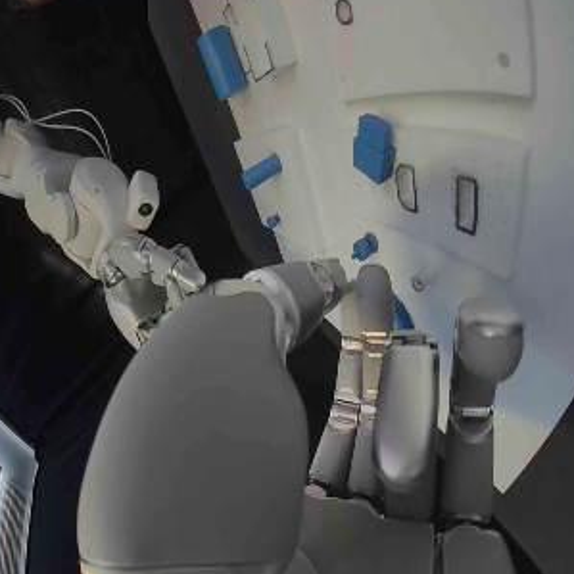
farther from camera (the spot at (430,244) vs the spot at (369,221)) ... spot at (369,221)
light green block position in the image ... can't see any light green block
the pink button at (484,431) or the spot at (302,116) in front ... not in the image
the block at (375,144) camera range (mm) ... 131
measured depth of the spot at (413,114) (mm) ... 119
